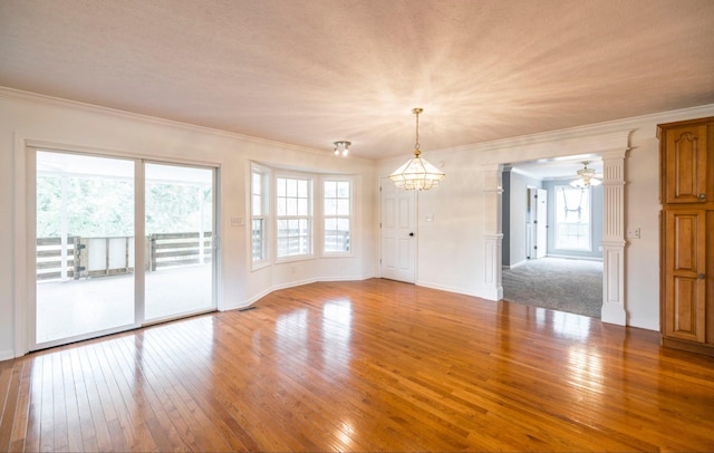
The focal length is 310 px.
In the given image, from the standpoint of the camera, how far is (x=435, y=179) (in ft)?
11.2

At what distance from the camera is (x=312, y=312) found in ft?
14.0

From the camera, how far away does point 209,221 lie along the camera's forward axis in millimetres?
4340

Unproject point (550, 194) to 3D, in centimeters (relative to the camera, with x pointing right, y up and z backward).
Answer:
(629, 103, -1007)

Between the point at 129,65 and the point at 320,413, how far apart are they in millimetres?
2959

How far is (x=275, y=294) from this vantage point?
529cm

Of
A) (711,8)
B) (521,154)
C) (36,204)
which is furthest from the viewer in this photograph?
(521,154)

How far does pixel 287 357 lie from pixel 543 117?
12.7ft

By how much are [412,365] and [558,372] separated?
1235mm

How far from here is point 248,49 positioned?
7.15 ft

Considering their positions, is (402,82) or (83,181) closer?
(402,82)

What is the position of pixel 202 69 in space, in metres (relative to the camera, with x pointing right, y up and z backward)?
(-1.23, 1.25, -2.47)

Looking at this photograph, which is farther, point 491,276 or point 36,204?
point 491,276

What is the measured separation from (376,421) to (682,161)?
381 centimetres

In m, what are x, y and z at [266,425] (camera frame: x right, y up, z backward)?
(-0.58, -1.28, -1.99)

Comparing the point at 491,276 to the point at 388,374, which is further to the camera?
the point at 491,276

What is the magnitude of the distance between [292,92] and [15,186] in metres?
2.77

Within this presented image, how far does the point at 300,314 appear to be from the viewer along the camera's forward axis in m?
4.22

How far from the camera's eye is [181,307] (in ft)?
13.7

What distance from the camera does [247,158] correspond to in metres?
4.61

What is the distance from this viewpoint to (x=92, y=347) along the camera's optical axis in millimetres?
3150

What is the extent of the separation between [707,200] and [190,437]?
4.77 metres

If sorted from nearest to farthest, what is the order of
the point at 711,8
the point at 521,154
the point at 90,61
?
the point at 711,8 < the point at 90,61 < the point at 521,154
